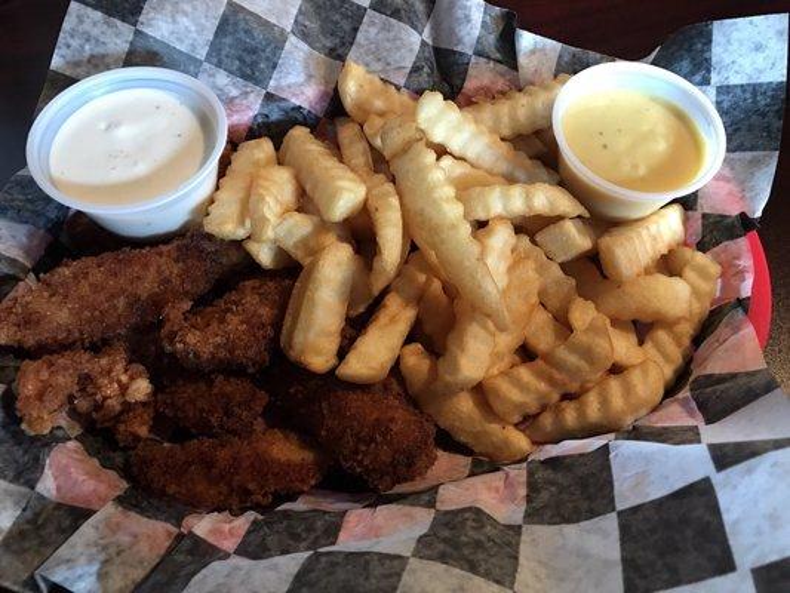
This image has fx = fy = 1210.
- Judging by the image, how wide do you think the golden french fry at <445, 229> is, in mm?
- 16 millimetres.
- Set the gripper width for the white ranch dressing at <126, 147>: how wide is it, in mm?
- 53 millimetres.
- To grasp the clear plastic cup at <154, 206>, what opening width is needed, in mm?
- 65 millimetres.
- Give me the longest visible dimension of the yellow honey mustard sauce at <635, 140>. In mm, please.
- 51 millimetres.
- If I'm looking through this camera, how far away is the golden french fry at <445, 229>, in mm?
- 369 millimetres.
